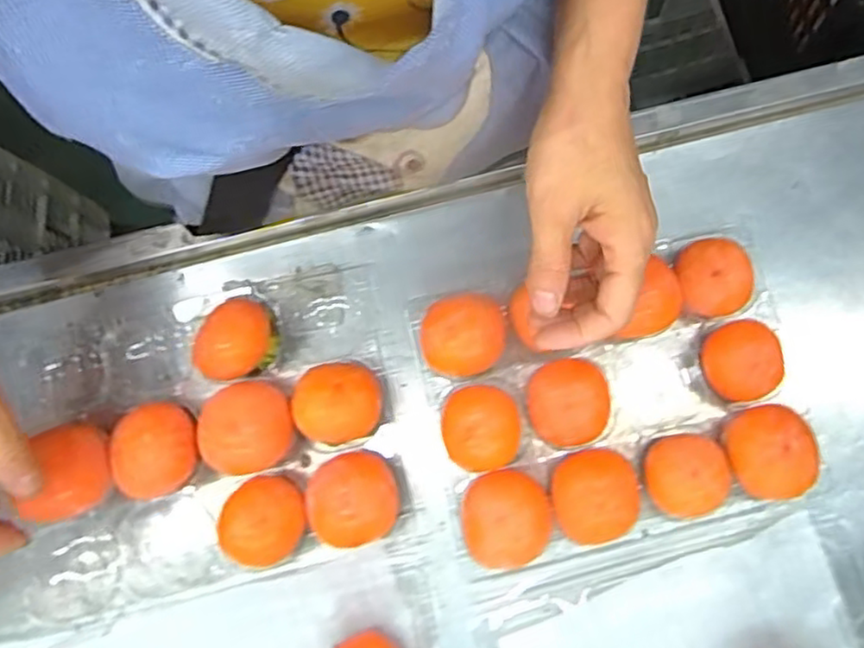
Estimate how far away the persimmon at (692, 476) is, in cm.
38.6
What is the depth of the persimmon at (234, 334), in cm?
39.8
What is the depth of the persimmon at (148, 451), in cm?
38.2
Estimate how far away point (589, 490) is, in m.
0.368
